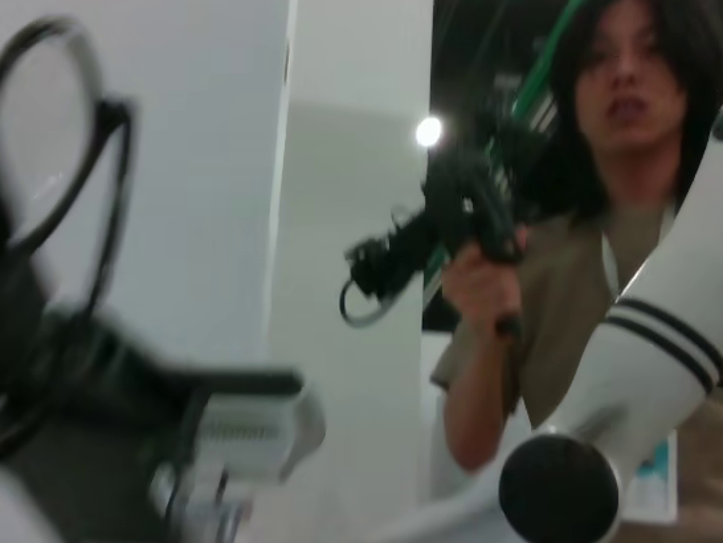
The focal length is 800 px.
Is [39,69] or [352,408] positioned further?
[352,408]

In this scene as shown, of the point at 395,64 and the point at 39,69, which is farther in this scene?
the point at 395,64

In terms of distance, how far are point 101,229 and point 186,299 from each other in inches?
4.43

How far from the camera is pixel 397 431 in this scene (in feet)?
5.727

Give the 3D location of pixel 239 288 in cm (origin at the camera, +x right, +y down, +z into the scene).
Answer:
(-12.4, 1.7, 81.1)

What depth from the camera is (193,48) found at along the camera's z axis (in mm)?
888

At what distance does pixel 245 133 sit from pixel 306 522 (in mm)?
1064

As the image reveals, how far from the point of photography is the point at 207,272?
2.663ft

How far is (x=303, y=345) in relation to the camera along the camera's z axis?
1.773 meters

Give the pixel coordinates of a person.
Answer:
(593, 227)

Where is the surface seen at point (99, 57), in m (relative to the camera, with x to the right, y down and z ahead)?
(-0.280, -0.229, 0.868)

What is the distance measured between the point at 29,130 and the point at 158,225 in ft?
0.546

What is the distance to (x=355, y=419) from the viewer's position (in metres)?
1.738

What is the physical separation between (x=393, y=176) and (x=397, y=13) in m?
0.439

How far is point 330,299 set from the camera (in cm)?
181.8

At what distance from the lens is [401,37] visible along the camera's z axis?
203.4 cm

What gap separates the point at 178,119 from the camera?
0.858 meters
